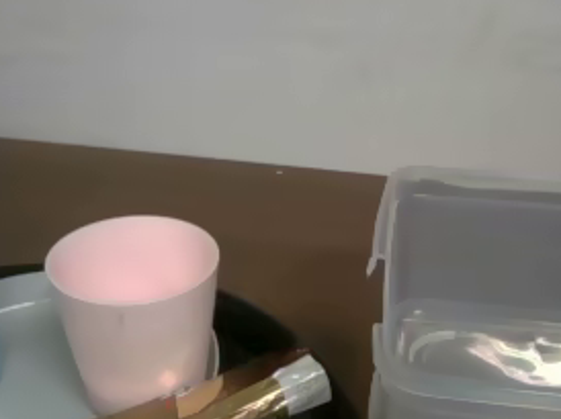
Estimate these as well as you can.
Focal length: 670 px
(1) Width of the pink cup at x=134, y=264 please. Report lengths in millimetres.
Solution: 68mm
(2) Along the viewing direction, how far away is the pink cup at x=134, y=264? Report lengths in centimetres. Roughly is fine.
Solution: 33cm
